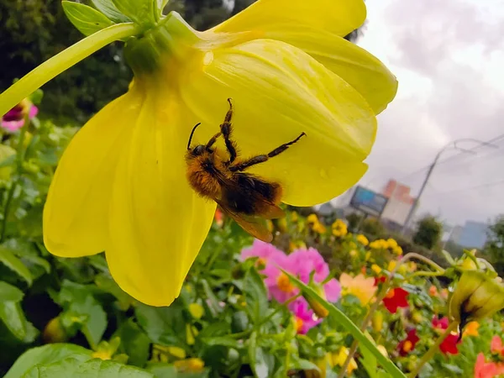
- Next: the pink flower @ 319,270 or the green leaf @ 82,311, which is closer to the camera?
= green leaf
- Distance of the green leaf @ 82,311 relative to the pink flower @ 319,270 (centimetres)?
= 21
